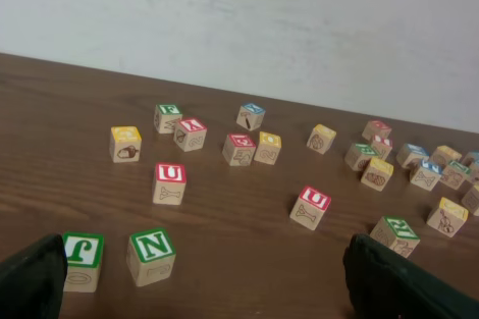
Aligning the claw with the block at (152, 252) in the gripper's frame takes 3.8 centimetres to the left and 12.0 centimetres down.
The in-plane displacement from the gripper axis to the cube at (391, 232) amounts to 19.5 centimetres to the right and 16.6 centimetres down.
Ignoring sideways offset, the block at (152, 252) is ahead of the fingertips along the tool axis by 11.9 centimetres.
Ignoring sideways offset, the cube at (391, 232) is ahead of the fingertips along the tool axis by 19.0 centimetres.
